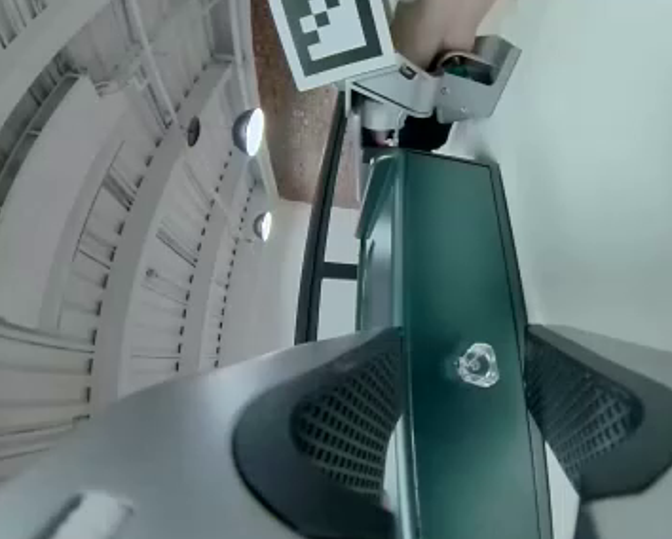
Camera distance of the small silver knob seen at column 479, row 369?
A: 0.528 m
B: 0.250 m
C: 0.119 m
C
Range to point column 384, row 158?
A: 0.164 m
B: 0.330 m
A
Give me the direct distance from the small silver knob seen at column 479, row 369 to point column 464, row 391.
0.012 m.
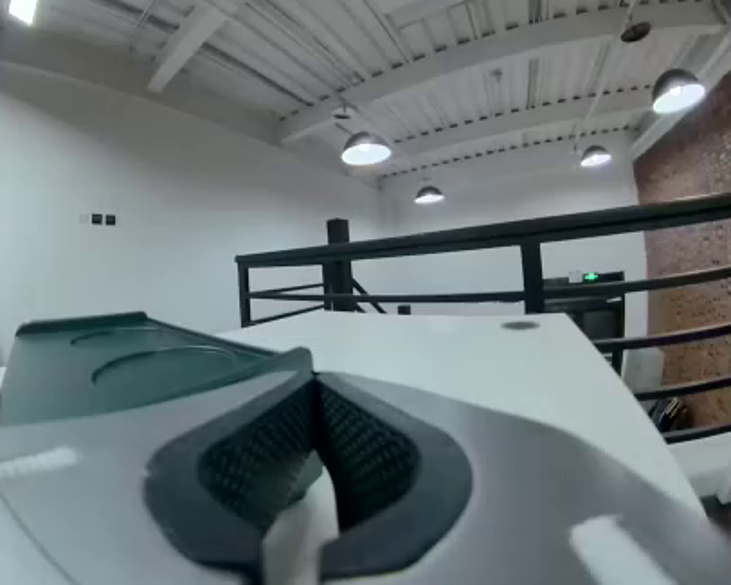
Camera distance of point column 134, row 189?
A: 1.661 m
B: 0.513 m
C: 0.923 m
A
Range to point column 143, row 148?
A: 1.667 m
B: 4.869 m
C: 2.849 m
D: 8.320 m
A
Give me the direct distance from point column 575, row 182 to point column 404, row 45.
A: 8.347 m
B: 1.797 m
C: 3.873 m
C
